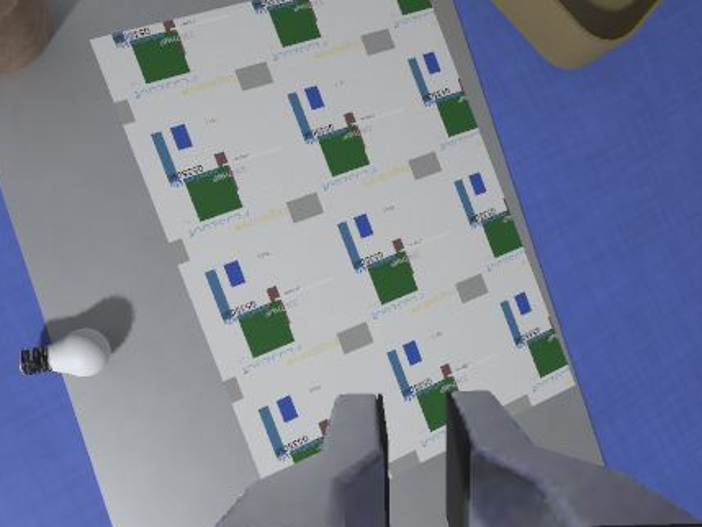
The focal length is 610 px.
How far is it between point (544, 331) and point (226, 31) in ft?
0.896

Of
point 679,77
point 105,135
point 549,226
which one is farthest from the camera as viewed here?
point 679,77

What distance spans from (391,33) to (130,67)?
16.2 centimetres

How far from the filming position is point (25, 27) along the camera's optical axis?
30.4 cm

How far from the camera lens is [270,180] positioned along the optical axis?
364 mm

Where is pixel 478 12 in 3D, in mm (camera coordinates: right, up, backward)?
(86, 169, -417)

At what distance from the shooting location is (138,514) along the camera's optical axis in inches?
12.82

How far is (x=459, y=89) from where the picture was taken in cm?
40.5

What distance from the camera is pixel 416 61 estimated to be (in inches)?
15.67

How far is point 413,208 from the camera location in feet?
1.270

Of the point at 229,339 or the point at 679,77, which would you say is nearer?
the point at 229,339

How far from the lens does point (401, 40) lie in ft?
1.302

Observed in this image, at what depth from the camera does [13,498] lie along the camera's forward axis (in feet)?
1.023

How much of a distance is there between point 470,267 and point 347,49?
0.157 meters

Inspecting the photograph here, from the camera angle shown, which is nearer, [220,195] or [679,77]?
[220,195]

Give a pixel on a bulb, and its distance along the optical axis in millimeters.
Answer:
(67, 355), 304 millimeters

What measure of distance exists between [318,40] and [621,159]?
0.746 ft

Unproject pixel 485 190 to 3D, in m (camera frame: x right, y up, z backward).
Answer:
(0.088, 0.047, -0.402)
